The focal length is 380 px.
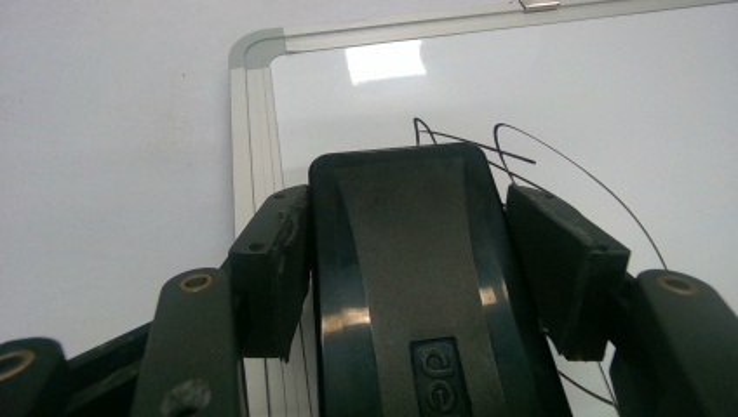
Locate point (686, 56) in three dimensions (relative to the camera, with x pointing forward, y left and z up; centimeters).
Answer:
(18.0, -15.2, 7.3)

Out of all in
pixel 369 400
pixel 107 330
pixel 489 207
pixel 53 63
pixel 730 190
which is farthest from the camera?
pixel 53 63

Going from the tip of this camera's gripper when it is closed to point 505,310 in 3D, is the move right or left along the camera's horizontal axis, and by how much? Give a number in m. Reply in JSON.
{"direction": "right", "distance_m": 0.017}

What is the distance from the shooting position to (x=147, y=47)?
0.612 feet

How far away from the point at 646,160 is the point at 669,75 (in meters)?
0.06

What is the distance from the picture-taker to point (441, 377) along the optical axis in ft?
0.22

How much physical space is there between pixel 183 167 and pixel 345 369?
11.6 centimetres

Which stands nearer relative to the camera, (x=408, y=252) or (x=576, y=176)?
(x=408, y=252)

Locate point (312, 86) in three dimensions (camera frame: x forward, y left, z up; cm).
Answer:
(16.1, 2.4, 5.3)

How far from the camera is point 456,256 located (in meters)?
0.08

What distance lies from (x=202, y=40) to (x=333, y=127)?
95mm

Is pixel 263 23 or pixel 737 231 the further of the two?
pixel 263 23

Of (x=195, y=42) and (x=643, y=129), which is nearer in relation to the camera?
(x=643, y=129)

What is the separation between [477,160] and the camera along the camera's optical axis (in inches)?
3.69

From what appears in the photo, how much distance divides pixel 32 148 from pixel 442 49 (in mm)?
180

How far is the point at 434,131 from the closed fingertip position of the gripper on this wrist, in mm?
56

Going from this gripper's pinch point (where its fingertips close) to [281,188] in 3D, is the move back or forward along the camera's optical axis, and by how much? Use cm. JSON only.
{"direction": "forward", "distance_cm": 2.1}

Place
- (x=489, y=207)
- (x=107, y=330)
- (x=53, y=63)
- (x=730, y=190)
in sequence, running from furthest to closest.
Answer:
(x=53, y=63), (x=730, y=190), (x=107, y=330), (x=489, y=207)

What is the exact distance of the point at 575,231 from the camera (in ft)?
0.23

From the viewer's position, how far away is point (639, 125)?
0.16 metres

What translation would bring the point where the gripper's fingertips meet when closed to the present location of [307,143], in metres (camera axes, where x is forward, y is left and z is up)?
(0.036, 0.034, 0.027)

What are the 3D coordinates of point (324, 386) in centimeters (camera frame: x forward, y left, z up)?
(6.7, 0.8, -3.2)

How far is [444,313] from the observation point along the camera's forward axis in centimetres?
7.4

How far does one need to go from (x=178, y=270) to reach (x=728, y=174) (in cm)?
21.0

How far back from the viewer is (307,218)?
0.293ft

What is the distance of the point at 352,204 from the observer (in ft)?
0.28

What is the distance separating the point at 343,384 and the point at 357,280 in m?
0.02
